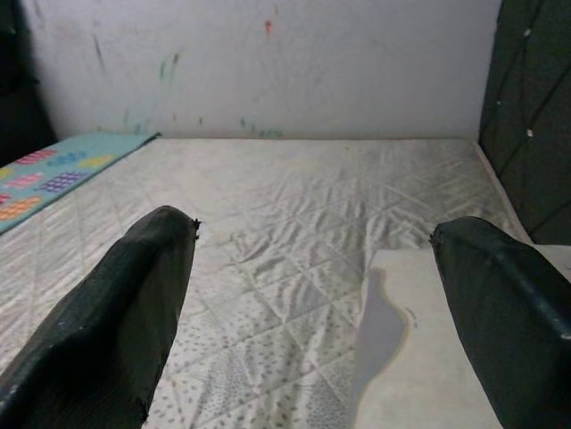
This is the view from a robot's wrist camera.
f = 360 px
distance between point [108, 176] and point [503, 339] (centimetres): 134.8
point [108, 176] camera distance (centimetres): 124.6
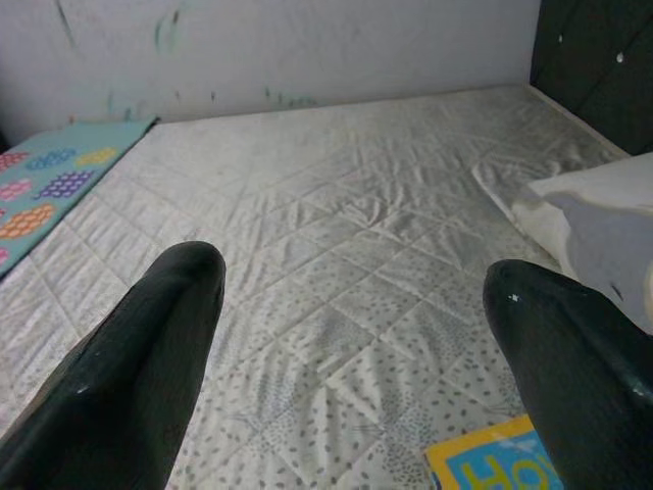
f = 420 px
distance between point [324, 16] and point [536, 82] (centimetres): 67.1
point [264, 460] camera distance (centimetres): 44.4
